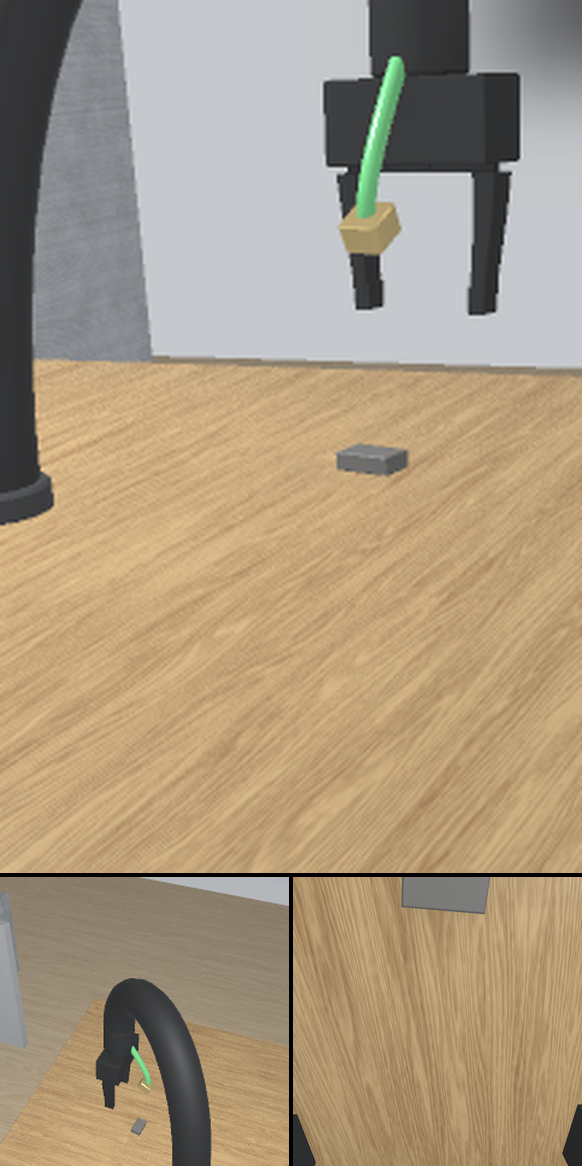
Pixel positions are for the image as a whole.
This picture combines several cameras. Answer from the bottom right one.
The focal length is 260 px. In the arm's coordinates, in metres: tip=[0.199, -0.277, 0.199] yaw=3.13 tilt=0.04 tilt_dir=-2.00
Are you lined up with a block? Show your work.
Block: pixel (446, 893)
Spot straight below the gripper: (432, 1006)
Error right in the image: about 0.009 m
Error up in the image: about 0.070 m
Image right, in the arm's axes = (cos(yaw), sin(yaw)) = (cos(3.13), sin(3.13)) = (-1.000, 0.012)
Image up, in the arm's axes = (-sin(yaw), cos(yaw)) = (-0.012, -1.000)
Move = error right * image right + error up * image up = 0.009 * (-1.000, 0.012) + 0.070 * (-0.012, -1.000) = (-0.010, -0.070) m
Target = tip + move = (0.199, -0.277) + (-0.010, -0.070) = (0.189, -0.347) m
Distance to move = sqrt((-0.010)^2 + (-0.070)^2) = 0.071 m
Lined up (within 0.02 m)? 0.071 >= 0.02, so no
